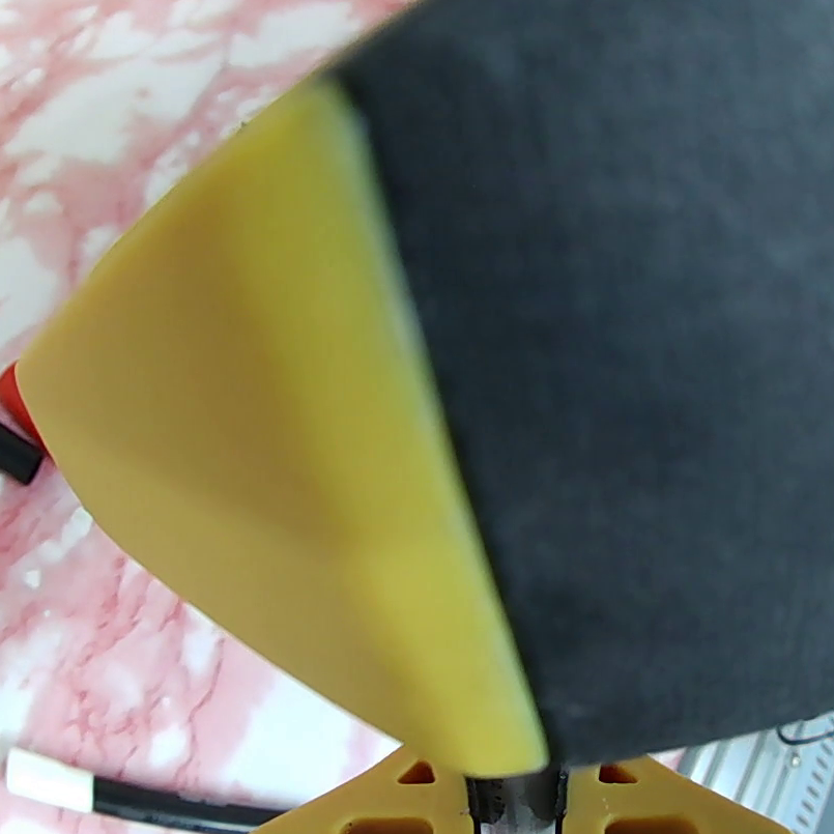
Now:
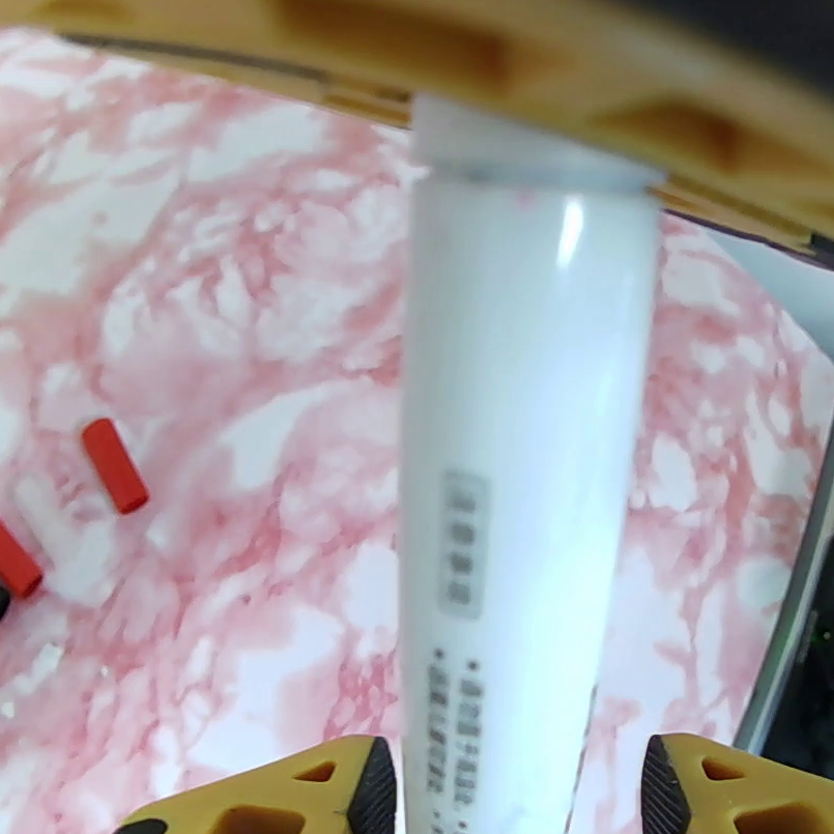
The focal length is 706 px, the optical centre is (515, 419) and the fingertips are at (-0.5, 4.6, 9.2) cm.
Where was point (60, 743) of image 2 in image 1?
[88, 614]
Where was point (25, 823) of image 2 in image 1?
[46, 703]
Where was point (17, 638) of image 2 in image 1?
[46, 502]
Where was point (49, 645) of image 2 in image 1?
[80, 510]
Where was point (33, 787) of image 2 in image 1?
[57, 664]
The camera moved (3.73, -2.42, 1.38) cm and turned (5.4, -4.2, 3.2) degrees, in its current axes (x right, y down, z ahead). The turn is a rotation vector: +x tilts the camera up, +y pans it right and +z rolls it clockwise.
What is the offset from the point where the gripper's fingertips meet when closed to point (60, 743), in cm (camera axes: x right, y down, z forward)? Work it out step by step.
Same point in image 1: (88, 614)
Lens distortion: too large to triangulate
Depth by eye ≈ 19.2 cm
Right of the camera ≈ -16.7 cm
Down from the camera ≈ 11.9 cm
Offset = (right, down, depth) − fingertips = (-16.7, 11.9, 19.2) − (-0.5, 4.6, 9.2) = (-16.2, 7.3, 10.0) cm
Is that point where the fingertips would close? no
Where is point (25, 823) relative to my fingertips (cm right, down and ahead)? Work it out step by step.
Same point in image 1: (46, 703)
Lens distortion: too large to triangulate
Depth by eye ≈ 16.8 cm
Right of the camera ≈ -17.8 cm
Down from the camera ≈ 14.7 cm
Offset = (right, down, depth) − fingertips = (-17.8, 14.7, 16.8) − (-0.5, 4.6, 9.2) = (-17.3, 10.1, 7.6) cm
Is that point where the fingertips would close? no
